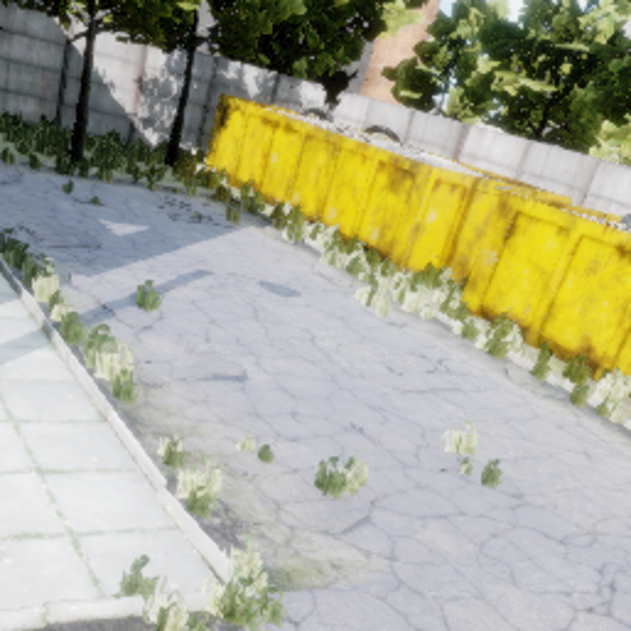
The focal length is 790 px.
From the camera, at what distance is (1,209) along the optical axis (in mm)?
15836

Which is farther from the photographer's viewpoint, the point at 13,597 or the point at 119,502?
the point at 119,502

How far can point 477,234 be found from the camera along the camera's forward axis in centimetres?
2152

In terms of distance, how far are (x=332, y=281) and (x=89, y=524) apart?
11.9 metres

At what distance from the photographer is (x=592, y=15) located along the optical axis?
29.1 meters

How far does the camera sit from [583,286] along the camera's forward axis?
53.5ft

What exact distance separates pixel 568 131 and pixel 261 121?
38.0 feet

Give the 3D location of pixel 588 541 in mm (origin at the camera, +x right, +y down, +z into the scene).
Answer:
(2958, 2532, 8706)

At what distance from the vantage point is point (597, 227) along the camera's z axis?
1616 centimetres

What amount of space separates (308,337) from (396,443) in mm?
3783

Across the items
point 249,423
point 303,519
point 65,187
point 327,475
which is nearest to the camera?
point 303,519

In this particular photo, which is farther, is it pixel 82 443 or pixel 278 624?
pixel 82 443

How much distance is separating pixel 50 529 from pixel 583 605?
4941mm

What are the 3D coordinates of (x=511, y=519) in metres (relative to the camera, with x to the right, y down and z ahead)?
(2.14, 2.29, 8.69)

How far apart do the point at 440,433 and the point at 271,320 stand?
410cm

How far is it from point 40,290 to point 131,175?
45.4 feet

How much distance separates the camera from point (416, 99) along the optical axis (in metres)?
37.7

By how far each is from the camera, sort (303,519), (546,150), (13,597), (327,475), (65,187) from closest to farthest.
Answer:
(13,597)
(303,519)
(327,475)
(65,187)
(546,150)

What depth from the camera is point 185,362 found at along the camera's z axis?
10.5 metres

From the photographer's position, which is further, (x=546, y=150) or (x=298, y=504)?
(x=546, y=150)

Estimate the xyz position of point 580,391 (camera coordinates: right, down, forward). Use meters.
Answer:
(4.35, 1.40, 13.71)

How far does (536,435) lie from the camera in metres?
11.7

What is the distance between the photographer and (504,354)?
1538 centimetres
